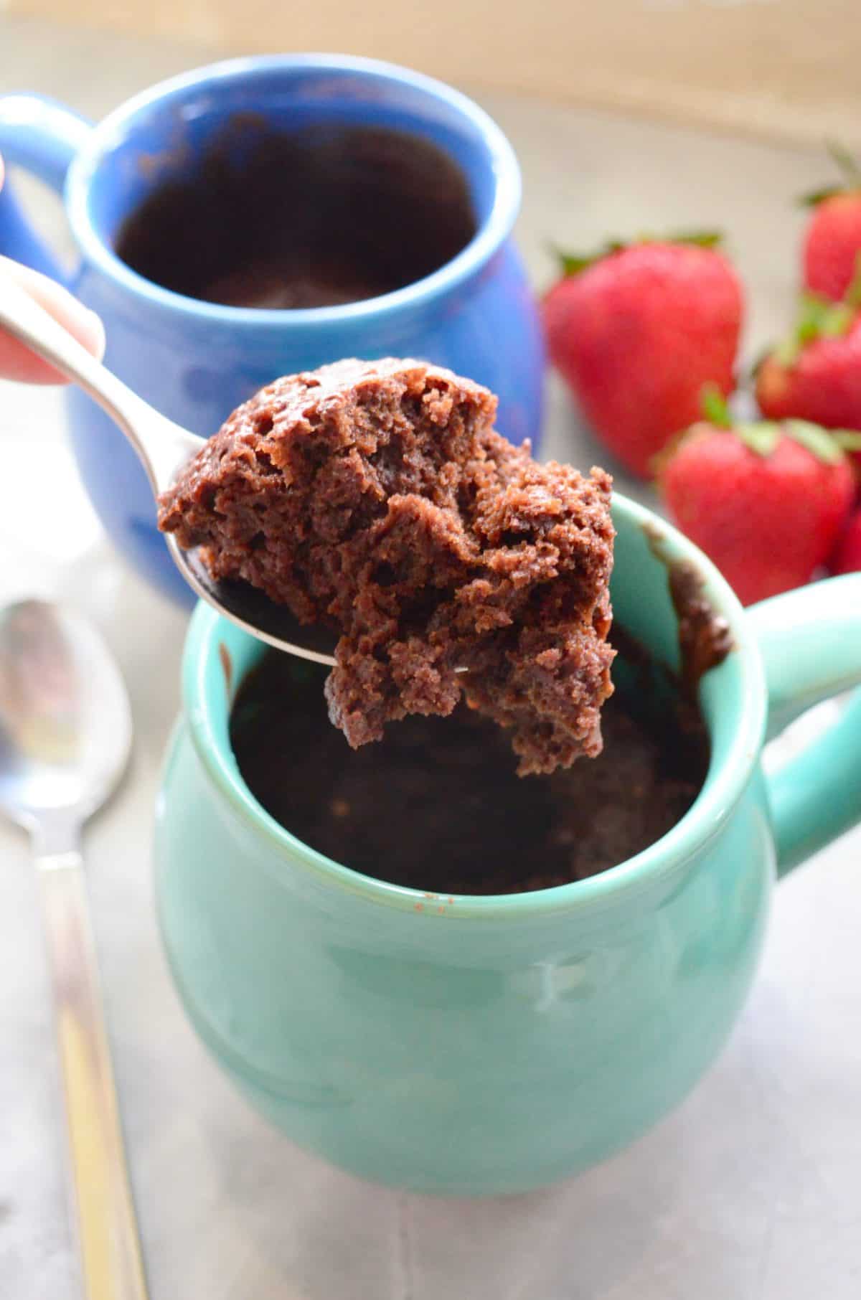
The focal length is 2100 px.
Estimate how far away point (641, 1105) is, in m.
0.284
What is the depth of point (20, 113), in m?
0.358
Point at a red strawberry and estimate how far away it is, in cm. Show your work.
Pixel: (646, 337)
Edge pixels: (614, 451), (671, 241)
Size in pixels = sqrt((671 - 614)^2 + (451 - 241)^2) = 218 px
Physical size: about 4.3 cm
Depth = focal length * physical size / size in pixels = 2100 * 4.3 / 218 = 41.4 cm
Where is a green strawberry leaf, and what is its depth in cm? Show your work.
Pixel: (620, 245)
Edge pixels: (557, 260), (721, 233)
Size in pixels = sqrt((721 - 557)^2 + (260 - 233)^2) = 166 px
Physical size: about 3.4 cm
Depth = focal length * physical size / size in pixels = 2100 * 3.4 / 166 = 43.0 cm
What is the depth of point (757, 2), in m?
0.472
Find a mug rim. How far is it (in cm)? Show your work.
Pixel: (536, 898)
Edge pixels: (224, 795), (760, 742)
Size in pixels = sqrt((760 - 224)^2 + (795 - 742)^2) = 539 px
Physical size: about 6.8 cm
Depth = focal length * physical size / size in pixels = 2100 * 6.8 / 539 = 26.5 cm
